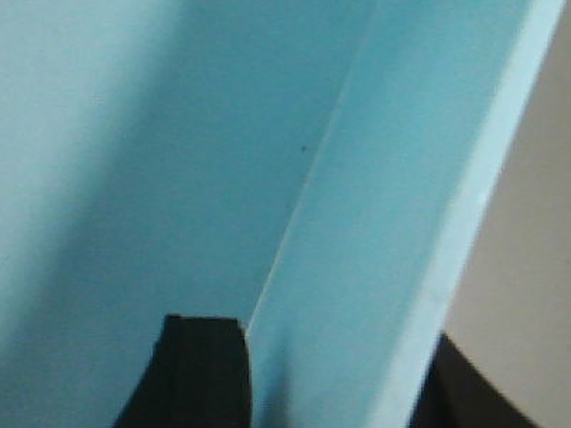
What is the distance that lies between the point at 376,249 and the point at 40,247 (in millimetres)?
90

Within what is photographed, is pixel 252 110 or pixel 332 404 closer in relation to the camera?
pixel 332 404

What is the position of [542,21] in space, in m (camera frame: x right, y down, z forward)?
(0.033, -0.025, 0.088)

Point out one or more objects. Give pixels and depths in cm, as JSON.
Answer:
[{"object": "blue box", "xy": [68, 140], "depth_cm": 16.5}]

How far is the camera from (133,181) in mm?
168

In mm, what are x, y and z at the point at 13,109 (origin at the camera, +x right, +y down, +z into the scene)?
(-63, -24, 164)

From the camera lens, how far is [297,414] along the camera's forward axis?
0.105 meters

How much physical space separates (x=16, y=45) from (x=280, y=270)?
0.081 m

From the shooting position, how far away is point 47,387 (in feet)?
0.543

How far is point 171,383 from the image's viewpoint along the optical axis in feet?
0.301

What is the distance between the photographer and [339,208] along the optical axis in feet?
0.468

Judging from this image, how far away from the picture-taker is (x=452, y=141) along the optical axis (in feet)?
0.310

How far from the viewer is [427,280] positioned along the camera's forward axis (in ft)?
0.268

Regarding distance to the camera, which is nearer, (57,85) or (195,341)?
(195,341)

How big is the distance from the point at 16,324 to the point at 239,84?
0.251ft

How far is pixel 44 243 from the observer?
16.5 centimetres

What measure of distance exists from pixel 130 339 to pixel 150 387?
8.2 centimetres

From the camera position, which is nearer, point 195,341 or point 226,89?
point 195,341
